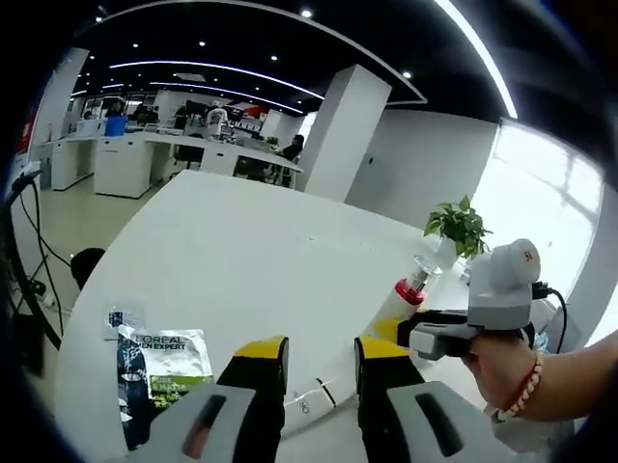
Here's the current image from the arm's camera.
1. Please give distance of the white tube @ column 315, row 395 from the potted plant @ column 457, row 226.
A. 480 millimetres
B. 1044 millimetres
C. 220 millimetres
D. 2273 millimetres
B. 1044 millimetres
2. Straight-line distance, point column 320, row 299 to the white table @ column 241, row 241?
A. 220 millimetres
B. 358 millimetres
C. 584 millimetres
D. 135 millimetres
A. 220 millimetres
3. Need depth of the white tube @ column 315, row 395 from the camera.
A. 191 millimetres
B. 129 millimetres
A. 191 millimetres
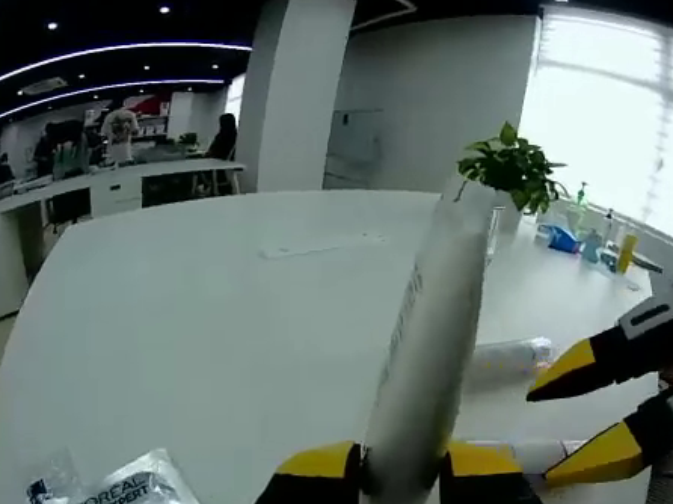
4. Please give distance of point column 272, row 353 from the square white column @ column 291, row 89.
A. 2679 millimetres
B. 5200 millimetres
A. 2679 millimetres
5. Straight-line distance, the white tube @ column 424, row 353 to the white table @ column 198, row 323?
A. 650 millimetres
B. 1363 millimetres
C. 2858 millimetres
D. 310 millimetres
D. 310 millimetres
6. Need depth of point column 531, row 378 from the camera.
A. 262 millimetres
B. 1108 millimetres
C. 539 millimetres
A. 262 millimetres
